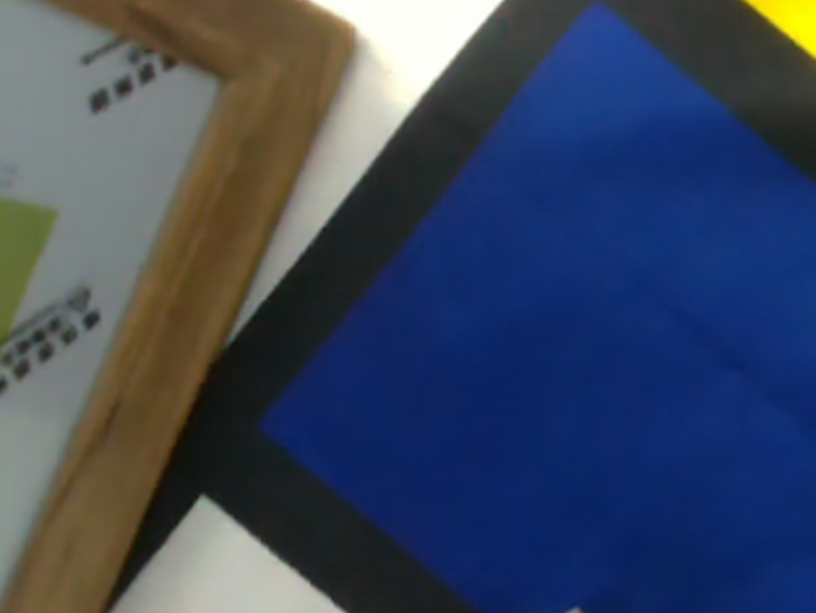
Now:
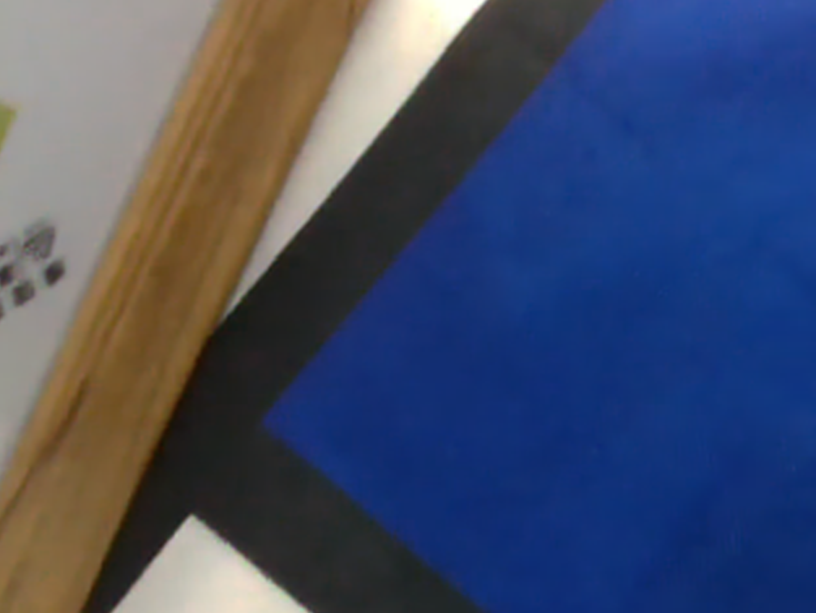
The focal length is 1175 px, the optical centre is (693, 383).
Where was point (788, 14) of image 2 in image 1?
[657, 106]
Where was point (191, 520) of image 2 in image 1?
[203, 498]
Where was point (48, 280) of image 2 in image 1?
[86, 326]
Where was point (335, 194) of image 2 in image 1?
[308, 250]
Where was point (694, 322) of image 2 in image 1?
[586, 349]
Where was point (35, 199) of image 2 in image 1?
[73, 270]
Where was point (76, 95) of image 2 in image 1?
[103, 194]
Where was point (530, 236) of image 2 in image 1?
[458, 282]
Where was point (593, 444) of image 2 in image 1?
[508, 445]
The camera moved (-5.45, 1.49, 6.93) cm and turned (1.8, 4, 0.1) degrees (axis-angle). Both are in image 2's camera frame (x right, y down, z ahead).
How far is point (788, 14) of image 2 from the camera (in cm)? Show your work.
Match in image 1: (657, 106)
Lens distortion: small
Corrected for the turn = (657, 106) rotated by (-1.8, -4, -0.1) degrees = (575, 144)
Disparity in x = 575 - 788 = -213 px
Pixels from centre = 575 - 693 = -118 px
Depth = (focal length * move right - pixels from centre * move ahead) / disparity = (1175 * (-5.45) - (-118) * 6.93) / (-213) = (-6403.75 - (-817.74)) / (-213) = -5586.01 / (-213) = 26.2 cm
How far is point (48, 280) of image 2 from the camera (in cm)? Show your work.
Match in image 1: (86, 326)
Lens distortion: small
Corrected for the turn = (86, 326) rotated by (-1.8, -4, -0.1) degrees = (-21, 363)
Disparity in y = 363 - 280 = 83 px
Pixels from centre = 363 - 383 = -20 px
Depth = (focal length * move down - pixels from centre * move ahead) / disparity = (1175 * 1.49 - (-20) * 6.93) / 83 = (1750.75 - (-138.6)) / 83 = 1889.35 / 83 = 22.8 cm
